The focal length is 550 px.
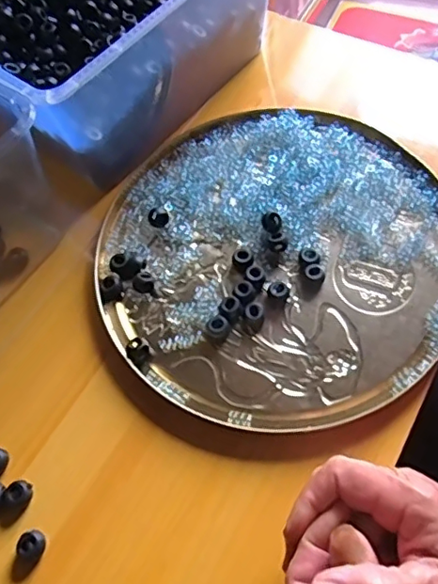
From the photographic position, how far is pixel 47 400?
43.0 centimetres

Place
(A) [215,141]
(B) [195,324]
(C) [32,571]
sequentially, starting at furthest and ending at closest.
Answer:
(A) [215,141] > (B) [195,324] > (C) [32,571]

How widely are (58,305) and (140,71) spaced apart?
0.208m

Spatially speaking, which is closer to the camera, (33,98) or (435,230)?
(33,98)

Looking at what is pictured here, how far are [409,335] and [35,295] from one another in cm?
30.1

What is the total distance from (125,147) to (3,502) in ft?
0.940

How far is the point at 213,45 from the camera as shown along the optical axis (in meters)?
0.504

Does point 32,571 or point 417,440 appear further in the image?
point 417,440

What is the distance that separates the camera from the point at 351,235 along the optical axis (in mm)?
454

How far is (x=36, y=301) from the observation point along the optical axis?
18.31 inches

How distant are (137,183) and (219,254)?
11.1 centimetres

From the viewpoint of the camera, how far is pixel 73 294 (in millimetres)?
465

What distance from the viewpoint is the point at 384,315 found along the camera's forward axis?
42.5 centimetres

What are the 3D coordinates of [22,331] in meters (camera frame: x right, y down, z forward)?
(-0.158, 0.031, 0.457)

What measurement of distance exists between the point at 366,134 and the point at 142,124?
20.5 centimetres

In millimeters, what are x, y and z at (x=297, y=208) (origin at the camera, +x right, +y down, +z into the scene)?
(67, -71, 463)

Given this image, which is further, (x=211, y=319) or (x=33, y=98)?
(x=211, y=319)

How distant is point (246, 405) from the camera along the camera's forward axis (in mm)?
407

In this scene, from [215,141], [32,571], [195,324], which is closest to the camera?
[32,571]

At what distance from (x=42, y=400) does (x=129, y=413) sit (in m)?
0.069

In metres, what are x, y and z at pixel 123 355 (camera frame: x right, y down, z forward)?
(-0.071, 0.047, 0.424)

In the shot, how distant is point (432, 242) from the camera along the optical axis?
44.3 centimetres

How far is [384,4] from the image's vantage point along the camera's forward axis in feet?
4.434
